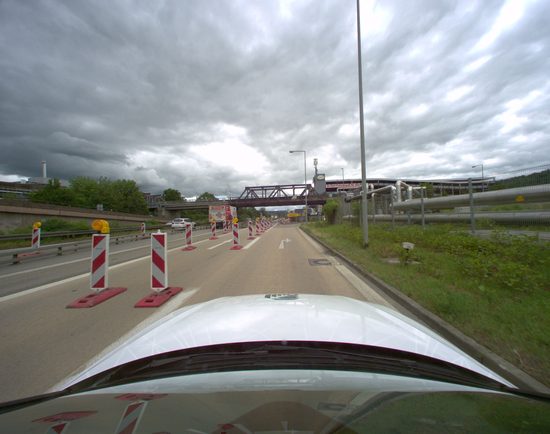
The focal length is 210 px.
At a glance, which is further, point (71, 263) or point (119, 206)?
point (119, 206)

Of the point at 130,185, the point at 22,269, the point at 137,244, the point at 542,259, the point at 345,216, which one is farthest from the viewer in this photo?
the point at 130,185

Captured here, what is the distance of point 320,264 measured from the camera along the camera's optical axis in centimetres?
663

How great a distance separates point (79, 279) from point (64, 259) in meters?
4.82

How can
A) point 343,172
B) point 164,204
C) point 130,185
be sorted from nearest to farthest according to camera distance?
point 343,172 → point 130,185 → point 164,204

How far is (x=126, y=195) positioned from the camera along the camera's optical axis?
5838 centimetres

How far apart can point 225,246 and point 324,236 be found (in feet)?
20.6

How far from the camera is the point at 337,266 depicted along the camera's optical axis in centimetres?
623

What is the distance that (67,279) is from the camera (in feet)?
17.7

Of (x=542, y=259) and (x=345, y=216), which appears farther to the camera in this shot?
(x=345, y=216)

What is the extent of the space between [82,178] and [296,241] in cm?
6136

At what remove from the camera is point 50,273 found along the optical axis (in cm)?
627

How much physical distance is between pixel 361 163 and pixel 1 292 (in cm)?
1115

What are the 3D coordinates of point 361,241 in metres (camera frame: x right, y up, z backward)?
(3.47, -1.04, -8.60)

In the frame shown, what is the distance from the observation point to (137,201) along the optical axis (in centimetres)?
5512

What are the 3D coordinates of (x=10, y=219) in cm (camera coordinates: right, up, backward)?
(-2812, -40, -2155)

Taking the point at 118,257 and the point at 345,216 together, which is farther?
the point at 345,216

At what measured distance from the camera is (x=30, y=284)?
199 inches

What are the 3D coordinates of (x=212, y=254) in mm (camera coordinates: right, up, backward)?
(-2849, -1641, -8869)

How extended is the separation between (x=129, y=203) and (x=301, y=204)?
49471 millimetres

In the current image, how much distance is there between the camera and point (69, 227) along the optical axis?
627 inches

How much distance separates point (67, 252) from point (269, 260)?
33.4 ft

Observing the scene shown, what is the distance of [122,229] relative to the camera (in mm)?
20837
